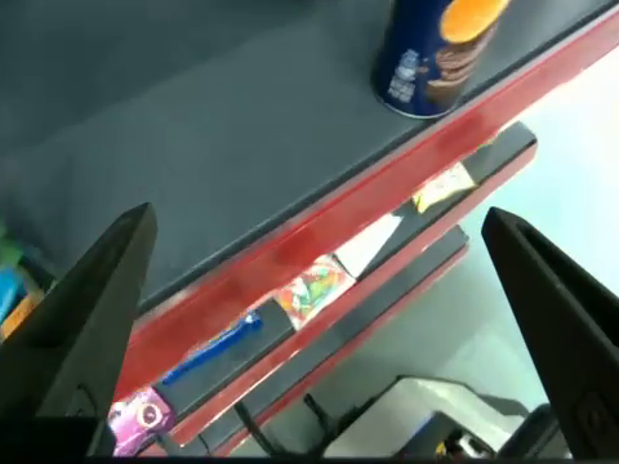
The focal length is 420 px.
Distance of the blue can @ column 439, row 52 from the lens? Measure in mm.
269 millimetres.

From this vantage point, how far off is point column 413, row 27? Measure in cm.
26.6 centimetres.

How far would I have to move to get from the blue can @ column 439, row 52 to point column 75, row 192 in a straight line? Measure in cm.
24.5 centimetres.

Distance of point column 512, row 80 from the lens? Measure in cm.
33.4 centimetres.

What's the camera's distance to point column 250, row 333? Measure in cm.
64.1 centimetres.

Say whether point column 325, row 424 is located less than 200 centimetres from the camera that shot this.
Yes.

